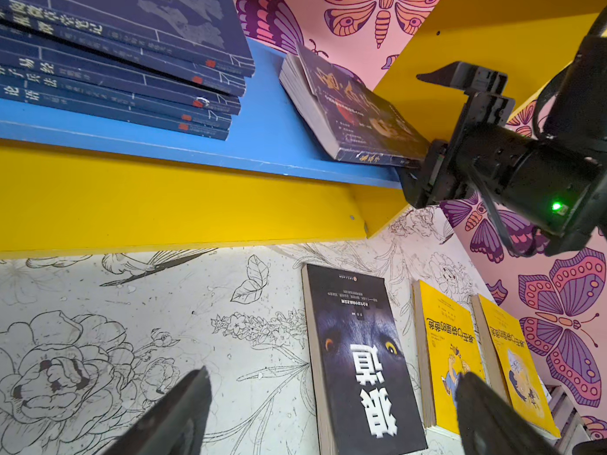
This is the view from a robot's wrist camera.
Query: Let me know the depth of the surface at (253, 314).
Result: 34.4cm
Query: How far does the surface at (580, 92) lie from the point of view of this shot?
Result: 16.6cm
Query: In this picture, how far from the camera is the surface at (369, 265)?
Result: 48.6cm
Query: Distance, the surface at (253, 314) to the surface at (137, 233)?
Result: 14.4cm
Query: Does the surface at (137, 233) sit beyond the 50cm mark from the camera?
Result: No
